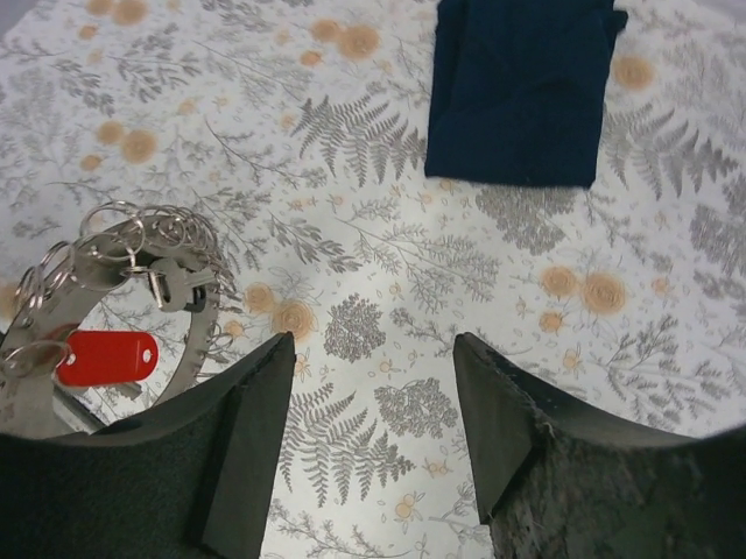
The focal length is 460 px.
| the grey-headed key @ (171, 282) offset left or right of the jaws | 9.4 cm to the left |
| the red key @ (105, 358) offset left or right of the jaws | 11.5 cm to the left |
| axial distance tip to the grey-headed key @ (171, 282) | 5.3 cm |
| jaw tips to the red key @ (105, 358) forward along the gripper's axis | 1.7 cm |
